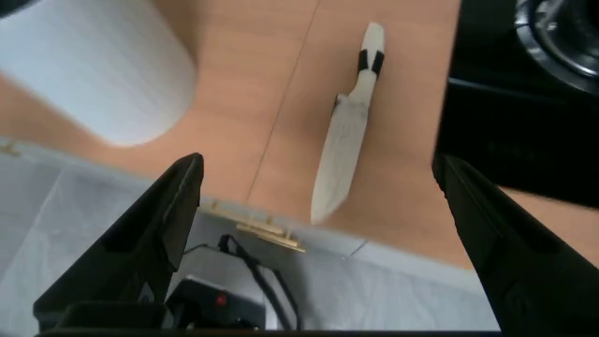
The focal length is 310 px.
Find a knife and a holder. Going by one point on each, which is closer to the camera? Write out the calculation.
Knife: pixel (346, 140), depth ≈ 36.4 cm
Holder: pixel (103, 76), depth ≈ 28.8 cm
Compare the depths: 28.8 < 36.4
Closer to the camera: holder
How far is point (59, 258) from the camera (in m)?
1.247
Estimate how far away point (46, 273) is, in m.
1.241
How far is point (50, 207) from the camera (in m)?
1.304
